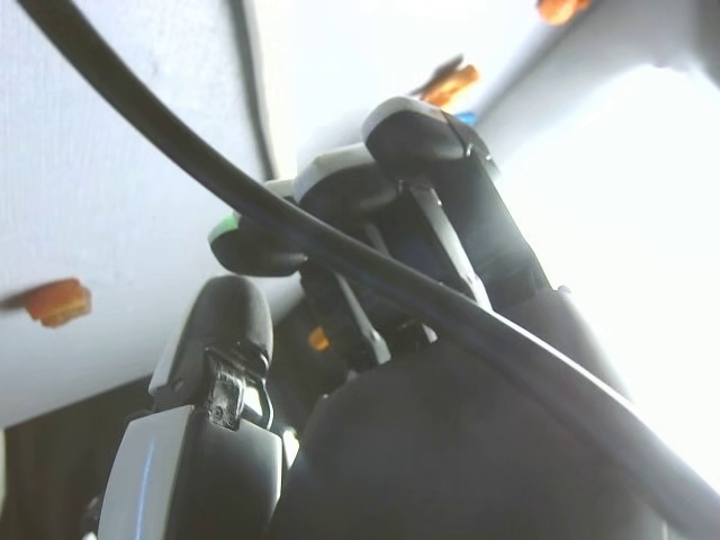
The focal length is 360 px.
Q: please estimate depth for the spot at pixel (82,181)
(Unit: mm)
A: Maybe 242 millimeters.
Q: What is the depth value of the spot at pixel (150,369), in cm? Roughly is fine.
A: 71 centimeters.
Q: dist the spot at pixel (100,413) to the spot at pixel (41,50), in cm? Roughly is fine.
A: Looks like 70 centimeters.
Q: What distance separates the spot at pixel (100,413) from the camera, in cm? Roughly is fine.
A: 66 centimeters, roughly.
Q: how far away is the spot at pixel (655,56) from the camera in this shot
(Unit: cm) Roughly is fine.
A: About 38 centimeters from the camera.
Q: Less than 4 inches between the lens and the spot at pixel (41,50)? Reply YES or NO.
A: NO
